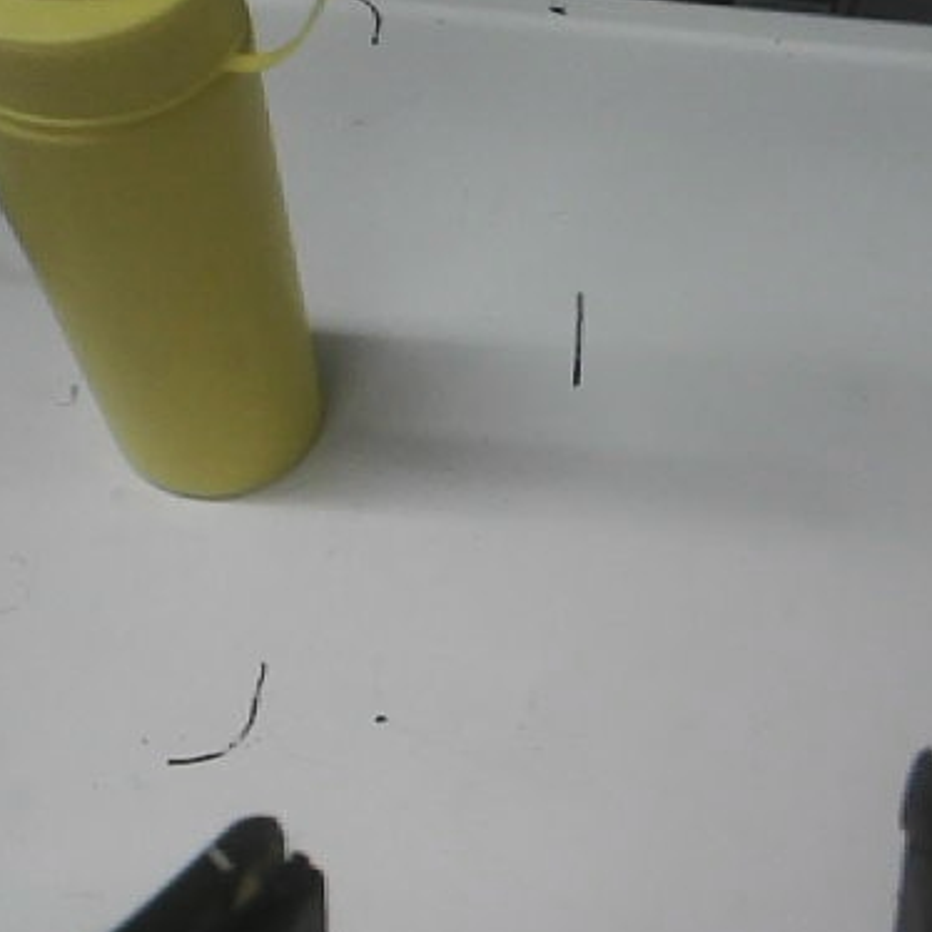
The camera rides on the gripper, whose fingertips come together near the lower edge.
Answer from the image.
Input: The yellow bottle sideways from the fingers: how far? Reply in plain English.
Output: Something like 9.4 cm to the left.
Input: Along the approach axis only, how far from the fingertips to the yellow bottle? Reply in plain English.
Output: 15.4 cm forward.
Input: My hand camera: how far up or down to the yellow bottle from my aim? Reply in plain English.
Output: Roughly 6.9 cm up.
